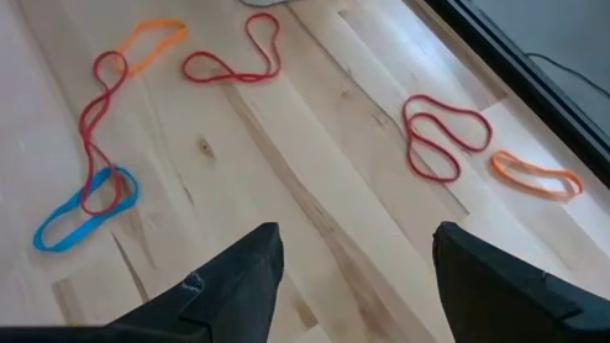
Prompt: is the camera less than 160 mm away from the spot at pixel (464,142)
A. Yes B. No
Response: B

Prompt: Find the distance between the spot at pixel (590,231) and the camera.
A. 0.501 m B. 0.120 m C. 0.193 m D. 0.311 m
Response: D

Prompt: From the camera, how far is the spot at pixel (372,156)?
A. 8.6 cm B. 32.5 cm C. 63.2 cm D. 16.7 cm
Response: B

